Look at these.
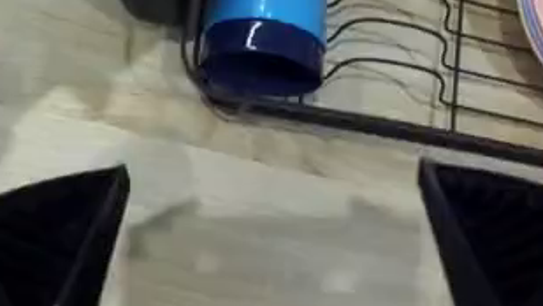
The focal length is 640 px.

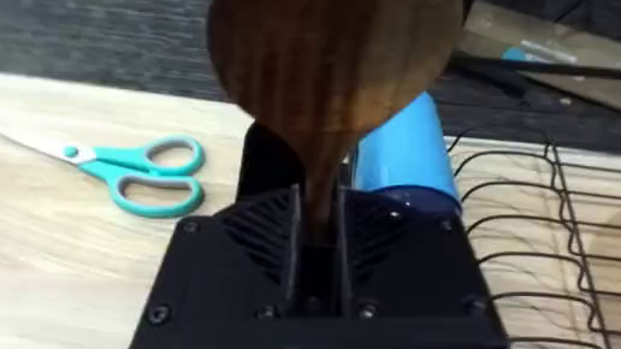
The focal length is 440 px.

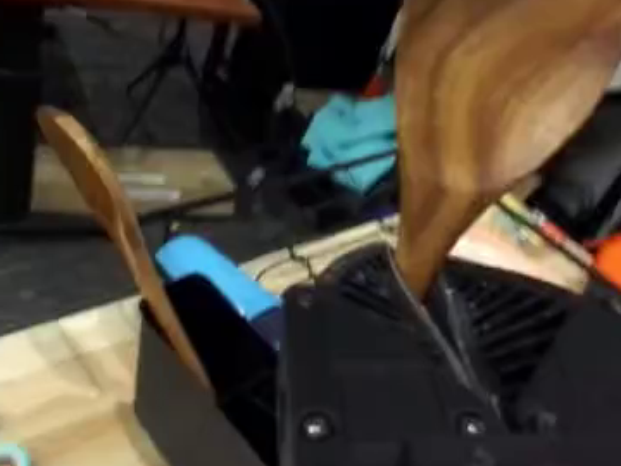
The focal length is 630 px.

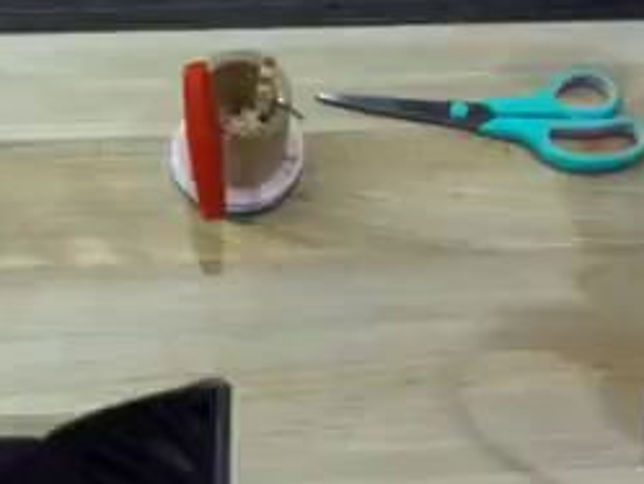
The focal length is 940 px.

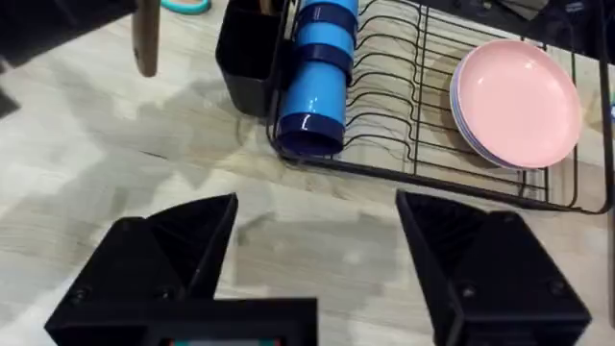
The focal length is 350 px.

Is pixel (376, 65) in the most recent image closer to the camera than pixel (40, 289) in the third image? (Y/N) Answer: Y
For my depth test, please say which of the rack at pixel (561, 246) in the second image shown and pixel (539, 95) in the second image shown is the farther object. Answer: pixel (539, 95) in the second image shown
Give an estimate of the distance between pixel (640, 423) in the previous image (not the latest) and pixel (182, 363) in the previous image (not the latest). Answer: 10.0 in
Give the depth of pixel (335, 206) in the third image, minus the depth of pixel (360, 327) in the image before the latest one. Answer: 63.4 in
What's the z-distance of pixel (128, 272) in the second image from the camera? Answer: 12.9 in
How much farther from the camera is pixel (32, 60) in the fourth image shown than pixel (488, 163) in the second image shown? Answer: 8.7 in
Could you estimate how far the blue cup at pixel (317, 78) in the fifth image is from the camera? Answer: 14.6 in
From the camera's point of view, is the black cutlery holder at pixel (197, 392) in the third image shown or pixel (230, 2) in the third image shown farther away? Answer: pixel (230, 2) in the third image shown
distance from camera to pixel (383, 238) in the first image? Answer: 17.4 in
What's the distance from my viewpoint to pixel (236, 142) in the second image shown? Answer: 15.4 in
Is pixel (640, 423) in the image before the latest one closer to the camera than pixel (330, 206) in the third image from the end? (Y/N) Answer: Y
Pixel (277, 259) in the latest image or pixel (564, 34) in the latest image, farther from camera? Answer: pixel (564, 34) in the latest image
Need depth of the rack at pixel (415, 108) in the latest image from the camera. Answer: 19.1 in
